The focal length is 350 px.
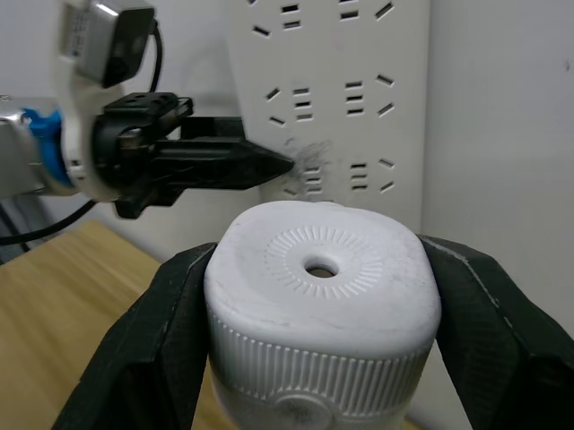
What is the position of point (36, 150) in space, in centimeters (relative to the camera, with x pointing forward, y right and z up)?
(18.4, -13.3, 3.4)

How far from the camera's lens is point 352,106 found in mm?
175

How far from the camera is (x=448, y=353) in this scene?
0.263 ft

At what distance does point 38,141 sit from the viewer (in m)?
0.182

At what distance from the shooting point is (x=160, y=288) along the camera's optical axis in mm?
72

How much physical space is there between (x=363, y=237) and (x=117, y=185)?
146 mm

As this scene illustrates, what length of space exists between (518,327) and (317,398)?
0.131 ft

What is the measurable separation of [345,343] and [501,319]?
2.9 cm

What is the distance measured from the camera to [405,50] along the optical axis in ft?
0.515

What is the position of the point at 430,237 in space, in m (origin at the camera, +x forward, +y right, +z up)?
(0.099, 0.041, -0.007)

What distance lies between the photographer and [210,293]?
0.253ft

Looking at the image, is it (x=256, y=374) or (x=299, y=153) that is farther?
(x=299, y=153)

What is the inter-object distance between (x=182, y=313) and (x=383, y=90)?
0.144m

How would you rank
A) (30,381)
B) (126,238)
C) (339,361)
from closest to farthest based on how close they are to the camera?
(339,361) → (30,381) → (126,238)

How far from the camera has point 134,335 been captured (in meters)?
0.061

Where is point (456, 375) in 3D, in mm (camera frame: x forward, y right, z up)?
(77, 38, -36)

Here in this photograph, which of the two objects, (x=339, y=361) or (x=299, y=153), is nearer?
(x=339, y=361)

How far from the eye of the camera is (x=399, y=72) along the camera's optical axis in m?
0.163

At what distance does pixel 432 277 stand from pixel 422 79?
0.381ft

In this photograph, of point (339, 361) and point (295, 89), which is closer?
point (339, 361)

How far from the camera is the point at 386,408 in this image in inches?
2.89

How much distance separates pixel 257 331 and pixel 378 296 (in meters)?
0.027

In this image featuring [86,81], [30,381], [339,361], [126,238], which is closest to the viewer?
[339,361]
